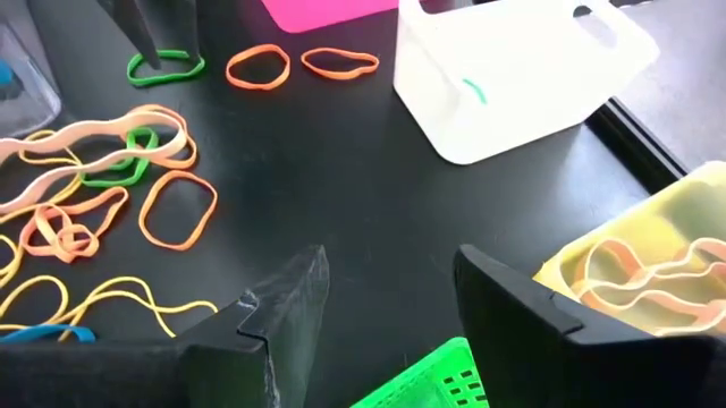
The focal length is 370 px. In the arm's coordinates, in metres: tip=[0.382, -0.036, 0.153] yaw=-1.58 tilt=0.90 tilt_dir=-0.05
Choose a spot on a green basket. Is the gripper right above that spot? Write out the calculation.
Green basket: pixel (437, 380)
Going straight down, the gripper lands at: (364, 351)
Error right in the picture ≈ 0.045 m
Error up in the picture ≈ -0.018 m
Picture right, in the arm's axes = (cos(yaw), sin(yaw)) = (cos(-1.58), sin(-1.58)) = (-0.009, -1.000)
Picture up, in the arm's axes = (-sin(yaw), cos(yaw)) = (1.000, -0.009)
Move = error right * picture right + error up * picture up = 0.045 * (-0.009, -1.000) + (-0.018) * (1.000, -0.009) = (-0.018, -0.045) m
Goal = tip + move = (0.382, -0.036) + (-0.018, -0.045) = (0.364, -0.081) m
Length of the move = sqrt((-0.018)^2 + (-0.045)^2) = 0.048 m
Lined up (within 0.02 m)? 0.048 >= 0.02, so no
